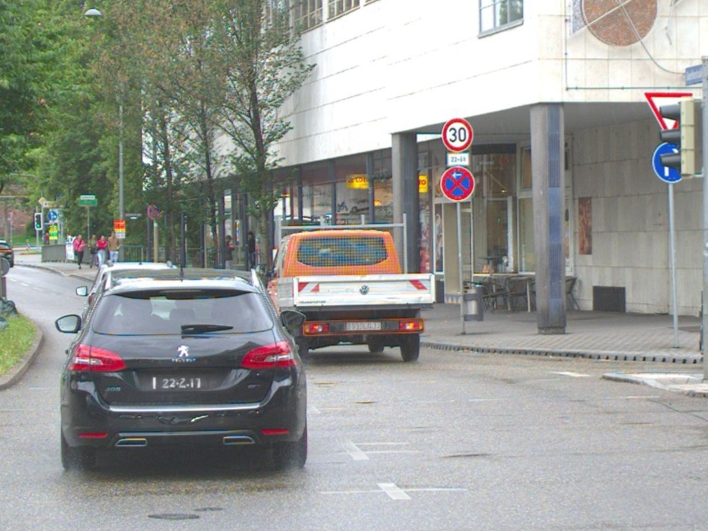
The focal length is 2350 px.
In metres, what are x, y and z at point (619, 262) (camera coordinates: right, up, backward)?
(5.44, 0.07, -48.14)

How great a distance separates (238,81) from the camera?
62.9 meters

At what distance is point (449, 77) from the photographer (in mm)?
45662

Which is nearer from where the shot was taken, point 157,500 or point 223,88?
point 157,500

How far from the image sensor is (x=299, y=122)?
64.6 metres

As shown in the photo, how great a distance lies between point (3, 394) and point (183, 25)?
45.6 meters

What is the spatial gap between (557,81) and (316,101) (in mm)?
27431

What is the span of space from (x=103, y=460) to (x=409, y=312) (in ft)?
59.8

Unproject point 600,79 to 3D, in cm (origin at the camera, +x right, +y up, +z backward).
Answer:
(406, 305, -3877)

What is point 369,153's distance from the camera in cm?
5942

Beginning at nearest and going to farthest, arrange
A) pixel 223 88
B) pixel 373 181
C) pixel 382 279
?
pixel 382 279
pixel 223 88
pixel 373 181

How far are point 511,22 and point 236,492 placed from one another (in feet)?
85.9

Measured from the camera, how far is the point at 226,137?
7210 cm

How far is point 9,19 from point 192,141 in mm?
46566

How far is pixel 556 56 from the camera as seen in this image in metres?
38.6

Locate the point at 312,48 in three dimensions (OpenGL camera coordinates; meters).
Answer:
(-1.10, 5.71, -62.26)

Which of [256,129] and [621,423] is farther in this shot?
[256,129]

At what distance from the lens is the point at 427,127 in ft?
155

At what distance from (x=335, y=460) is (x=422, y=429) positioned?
9.87 ft

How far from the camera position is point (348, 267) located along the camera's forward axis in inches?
1365

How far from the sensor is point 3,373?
1108 inches

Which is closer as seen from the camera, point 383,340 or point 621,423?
point 621,423

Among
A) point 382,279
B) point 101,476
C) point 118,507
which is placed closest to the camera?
point 118,507
